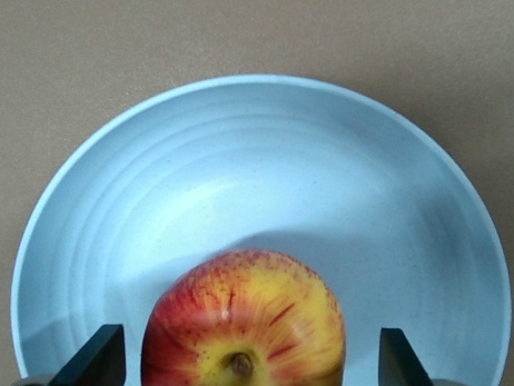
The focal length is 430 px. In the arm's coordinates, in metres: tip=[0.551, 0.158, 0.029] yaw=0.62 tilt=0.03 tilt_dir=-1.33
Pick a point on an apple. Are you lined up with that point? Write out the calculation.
Apple: at (244, 352)
Spot straight below the gripper: (253, 353)
Error right in the image: about -0.002 m
Error up in the image: about 0.013 m
Image right, in the arm's axes = (cos(yaw), sin(yaw)) = (cos(0.62), sin(0.62)) = (0.814, 0.581)
Image up, in the arm's axes = (-sin(yaw), cos(yaw)) = (-0.581, 0.814)
Move = error right * image right + error up * image up = -0.002 * (0.814, 0.581) + 0.013 * (-0.581, 0.814) = (-0.009, 0.009) m
Target = tip + move = (0.551, 0.158) + (-0.009, 0.009) = (0.542, 0.167) m
Length of the move = sqrt((-0.009)^2 + 0.009^2) = 0.013 m
Lined up (within 0.02 m)? 0.013 < 0.02, so yes
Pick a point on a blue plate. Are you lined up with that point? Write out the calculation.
Blue plate: at (300, 168)
Spot straight below the gripper: (253, 353)
Error right in the image: about 0.019 m
Error up in the image: about 0.068 m
Image right, in the arm's axes = (cos(yaw), sin(yaw)) = (cos(0.62), sin(0.62)) = (0.814, 0.581)
Image up, in the arm's axes = (-sin(yaw), cos(yaw)) = (-0.581, 0.814)
Move = error right * image right + error up * image up = 0.019 * (0.814, 0.581) + 0.068 * (-0.581, 0.814) = (-0.024, 0.066) m
Target = tip + move = (0.551, 0.158) + (-0.024, 0.066) = (0.527, 0.224) m
Length of the move = sqrt((-0.024)^2 + 0.066^2) = 0.070 m
Lined up (within 0.02 m)? 0.070 >= 0.02, so no
